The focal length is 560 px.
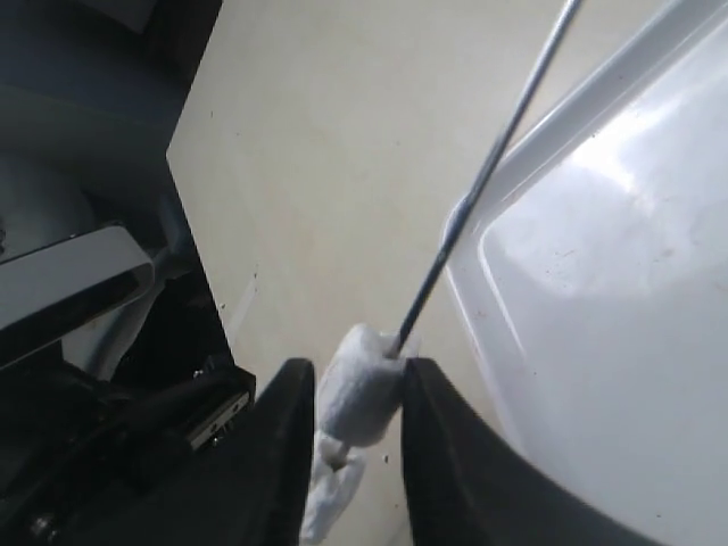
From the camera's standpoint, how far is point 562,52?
26.8 cm

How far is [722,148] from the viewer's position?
198mm

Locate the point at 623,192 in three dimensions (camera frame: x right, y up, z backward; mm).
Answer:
(104, 23, -226)

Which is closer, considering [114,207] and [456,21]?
[456,21]

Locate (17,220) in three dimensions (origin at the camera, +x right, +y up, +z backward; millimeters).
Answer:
(-616, 52, -1012)

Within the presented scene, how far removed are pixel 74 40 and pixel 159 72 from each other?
222 mm

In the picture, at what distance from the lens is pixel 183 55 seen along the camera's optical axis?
5.512ft

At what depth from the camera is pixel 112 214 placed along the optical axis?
1.316 m

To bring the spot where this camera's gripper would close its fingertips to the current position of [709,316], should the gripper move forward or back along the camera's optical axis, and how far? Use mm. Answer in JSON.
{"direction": "forward", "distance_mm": 71}

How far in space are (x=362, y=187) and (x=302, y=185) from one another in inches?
3.48

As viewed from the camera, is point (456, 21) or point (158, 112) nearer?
point (456, 21)

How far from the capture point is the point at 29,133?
122.9cm

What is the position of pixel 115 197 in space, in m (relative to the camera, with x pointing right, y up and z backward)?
(-0.589, 0.124, -1.346)

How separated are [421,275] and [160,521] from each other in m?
0.262

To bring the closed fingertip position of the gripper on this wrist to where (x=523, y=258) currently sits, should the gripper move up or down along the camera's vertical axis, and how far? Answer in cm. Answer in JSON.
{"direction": "up", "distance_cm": 2.8}

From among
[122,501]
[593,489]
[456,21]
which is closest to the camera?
[122,501]

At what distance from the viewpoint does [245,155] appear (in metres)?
0.575

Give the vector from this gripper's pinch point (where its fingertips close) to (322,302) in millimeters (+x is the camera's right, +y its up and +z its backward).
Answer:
(-28, -6, -278)

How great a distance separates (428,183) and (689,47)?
147mm

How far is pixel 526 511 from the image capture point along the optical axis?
66mm

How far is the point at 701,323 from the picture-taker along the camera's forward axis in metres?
0.193

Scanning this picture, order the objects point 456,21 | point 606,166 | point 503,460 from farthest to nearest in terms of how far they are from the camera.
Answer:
point 456,21, point 606,166, point 503,460

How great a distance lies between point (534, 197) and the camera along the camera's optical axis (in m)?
0.262

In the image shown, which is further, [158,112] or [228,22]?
[158,112]

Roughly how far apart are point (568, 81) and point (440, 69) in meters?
0.098

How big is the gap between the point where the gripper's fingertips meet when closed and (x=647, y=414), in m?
0.134

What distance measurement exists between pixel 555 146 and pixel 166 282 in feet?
3.541
